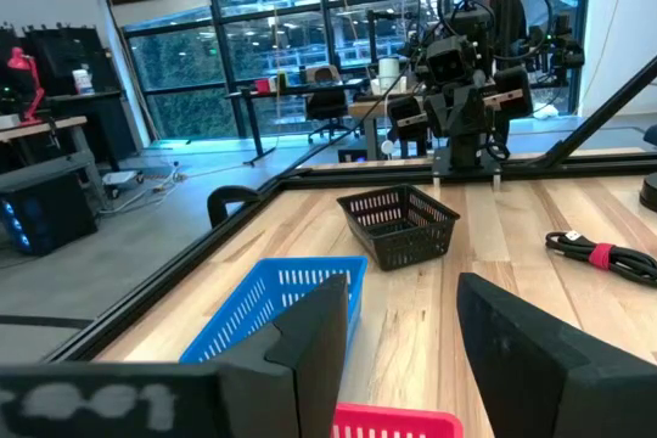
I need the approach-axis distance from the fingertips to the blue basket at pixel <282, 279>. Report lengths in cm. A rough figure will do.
That'd be 26 centimetres.
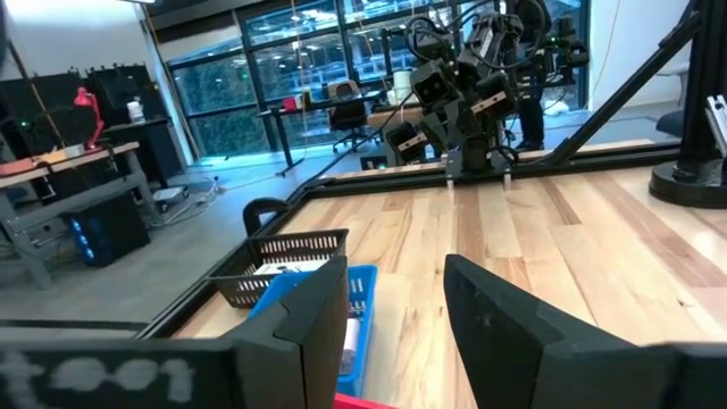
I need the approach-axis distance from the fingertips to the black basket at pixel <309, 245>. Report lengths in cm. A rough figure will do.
That'd be 39 centimetres.
